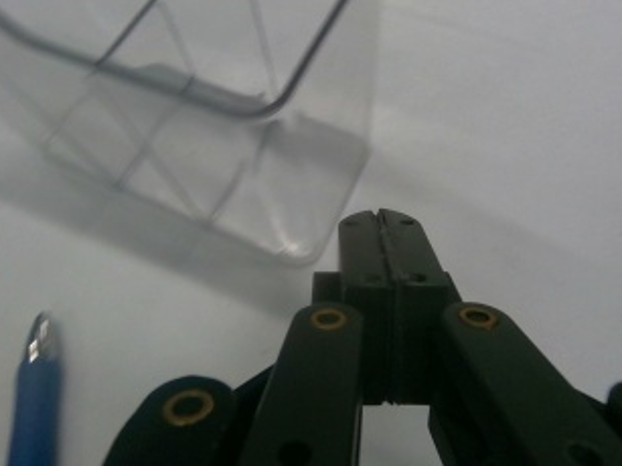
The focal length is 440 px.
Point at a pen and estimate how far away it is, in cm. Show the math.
Location: (39, 379)
Opposite edges: (17, 388), (59, 391)
Size in pixels = √((59 − 17)² + (391 − 388)²) = 42 px
Real size ≈ 1.4 cm
Depth = focal length × real size / size in pixels = 440 × 1.4 / 42 = 14.7 cm
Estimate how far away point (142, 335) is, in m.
0.148
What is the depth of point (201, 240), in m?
0.162
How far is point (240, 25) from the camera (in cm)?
20.7
